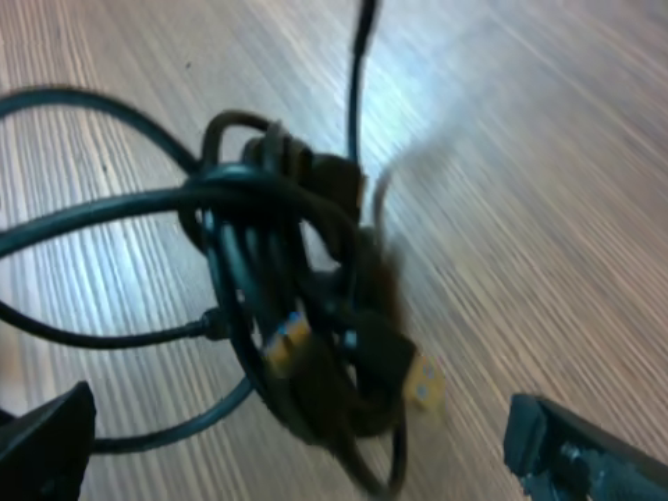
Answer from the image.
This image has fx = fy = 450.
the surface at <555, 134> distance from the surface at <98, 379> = 271 millimetres.
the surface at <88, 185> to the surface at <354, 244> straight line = 210 millimetres.
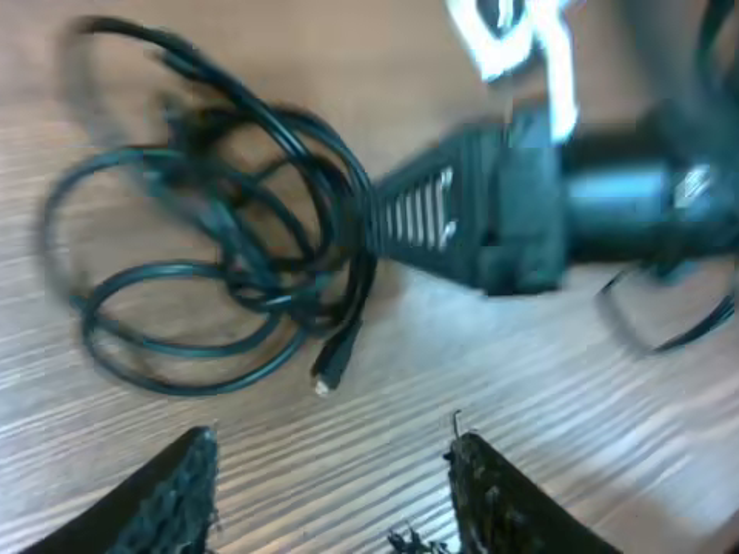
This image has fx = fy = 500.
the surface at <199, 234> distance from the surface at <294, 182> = 58 millimetres.
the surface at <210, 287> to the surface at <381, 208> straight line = 90 millimetres.
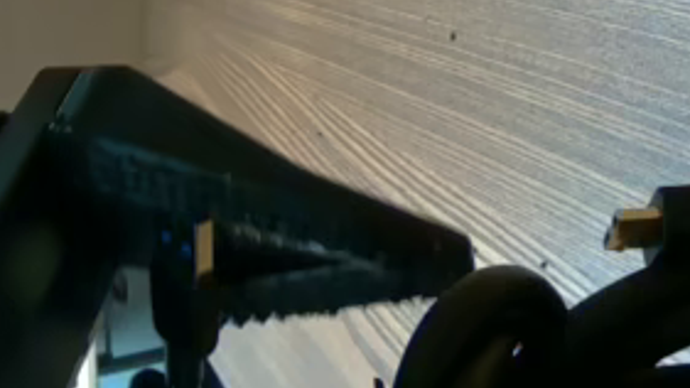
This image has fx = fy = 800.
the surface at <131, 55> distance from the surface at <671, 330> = 735 millimetres.
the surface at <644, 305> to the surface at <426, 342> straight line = 33 millimetres.
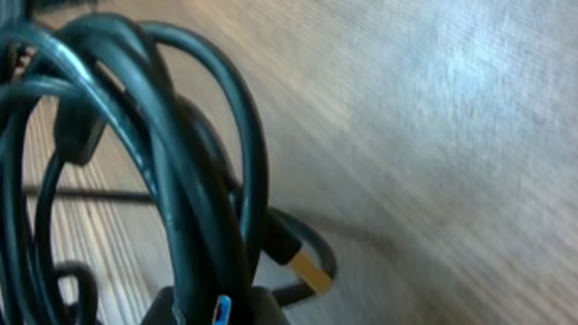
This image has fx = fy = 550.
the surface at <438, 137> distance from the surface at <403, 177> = 21 millimetres.
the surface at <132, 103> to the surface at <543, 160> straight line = 151 millimetres.
